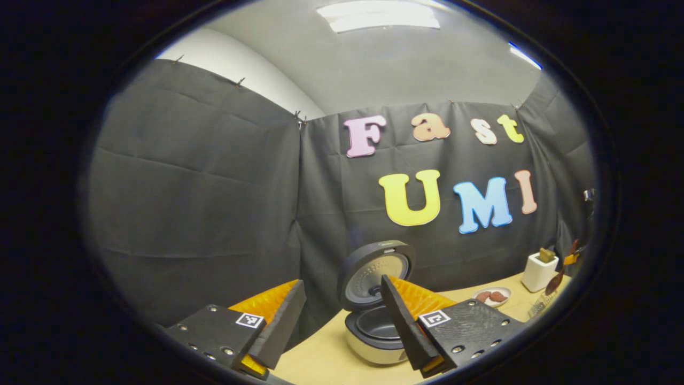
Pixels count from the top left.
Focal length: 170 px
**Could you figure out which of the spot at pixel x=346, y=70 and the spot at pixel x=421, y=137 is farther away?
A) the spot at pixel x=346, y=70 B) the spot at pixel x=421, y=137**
A) the spot at pixel x=346, y=70

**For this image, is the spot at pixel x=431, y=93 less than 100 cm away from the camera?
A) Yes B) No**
B) No

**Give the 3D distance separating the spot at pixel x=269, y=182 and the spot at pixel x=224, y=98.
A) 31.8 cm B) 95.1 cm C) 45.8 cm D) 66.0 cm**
D) 66.0 cm

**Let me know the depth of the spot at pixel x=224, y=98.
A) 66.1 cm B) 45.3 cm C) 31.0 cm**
A) 66.1 cm

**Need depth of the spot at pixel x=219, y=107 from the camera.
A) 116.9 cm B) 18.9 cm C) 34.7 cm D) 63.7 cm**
D) 63.7 cm

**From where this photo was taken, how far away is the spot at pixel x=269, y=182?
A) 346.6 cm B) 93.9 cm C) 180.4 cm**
B) 93.9 cm

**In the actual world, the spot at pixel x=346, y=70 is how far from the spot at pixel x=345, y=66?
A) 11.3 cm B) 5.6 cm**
A) 11.3 cm

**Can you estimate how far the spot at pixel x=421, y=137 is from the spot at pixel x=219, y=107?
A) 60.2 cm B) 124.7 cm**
B) 124.7 cm

